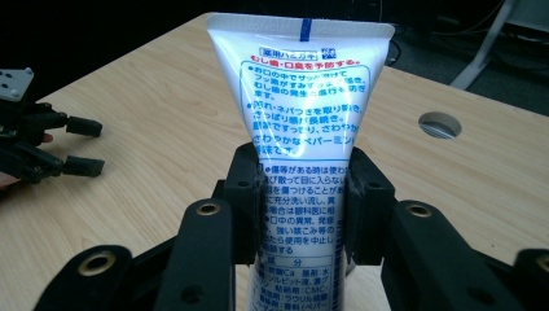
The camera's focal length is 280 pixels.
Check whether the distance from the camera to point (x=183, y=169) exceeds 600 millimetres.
no

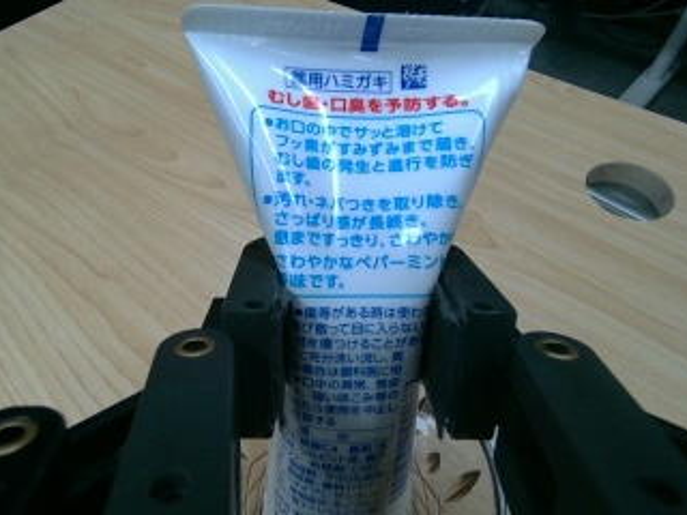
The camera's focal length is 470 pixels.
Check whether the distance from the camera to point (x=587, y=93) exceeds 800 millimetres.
no

